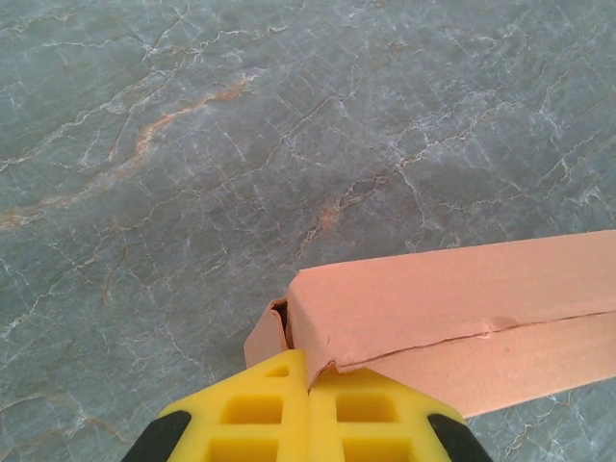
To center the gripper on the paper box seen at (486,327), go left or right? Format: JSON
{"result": "right"}
